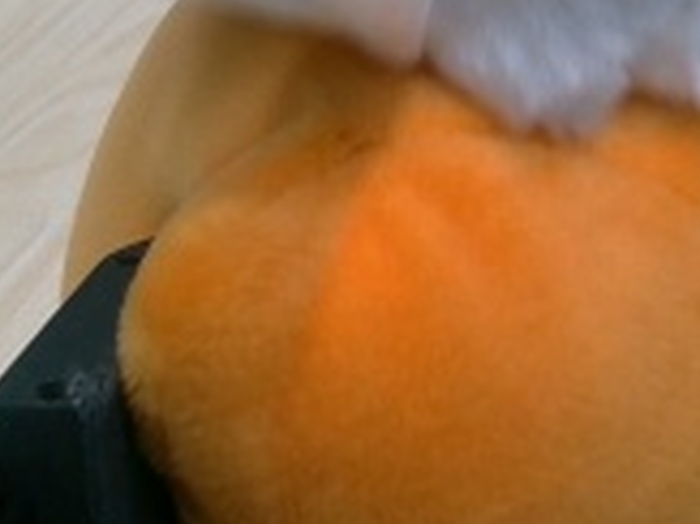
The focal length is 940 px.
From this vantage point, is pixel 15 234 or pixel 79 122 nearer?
pixel 15 234

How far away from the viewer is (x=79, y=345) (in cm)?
7.7

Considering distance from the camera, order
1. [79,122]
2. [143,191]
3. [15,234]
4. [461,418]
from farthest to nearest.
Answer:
[79,122] > [15,234] > [143,191] > [461,418]

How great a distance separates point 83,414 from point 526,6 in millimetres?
45

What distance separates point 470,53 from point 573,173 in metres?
0.013

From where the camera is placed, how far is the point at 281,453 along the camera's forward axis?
0.071m

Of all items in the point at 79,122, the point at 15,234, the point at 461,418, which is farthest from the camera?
the point at 79,122

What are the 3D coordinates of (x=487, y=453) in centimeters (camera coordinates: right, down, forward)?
(1.0, 1.4, 6.9)

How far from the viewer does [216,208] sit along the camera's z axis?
7.5 centimetres

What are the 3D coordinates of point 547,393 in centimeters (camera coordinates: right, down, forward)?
(1.5, 1.0, 6.8)

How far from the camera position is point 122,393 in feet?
0.243

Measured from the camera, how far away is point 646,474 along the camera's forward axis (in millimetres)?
71

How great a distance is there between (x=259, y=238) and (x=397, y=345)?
13 millimetres

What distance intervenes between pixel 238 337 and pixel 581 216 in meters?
0.027

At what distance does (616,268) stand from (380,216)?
1.9 cm

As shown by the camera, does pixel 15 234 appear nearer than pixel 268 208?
No

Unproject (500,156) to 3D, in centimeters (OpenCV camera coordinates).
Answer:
(1.1, -0.8, 6.8)

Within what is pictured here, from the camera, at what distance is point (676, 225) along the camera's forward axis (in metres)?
0.074

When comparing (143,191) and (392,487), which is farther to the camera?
(143,191)

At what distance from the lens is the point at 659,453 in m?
0.071

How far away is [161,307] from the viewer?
7.3 cm

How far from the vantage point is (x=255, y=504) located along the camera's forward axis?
0.237 feet

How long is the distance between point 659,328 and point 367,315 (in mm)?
23
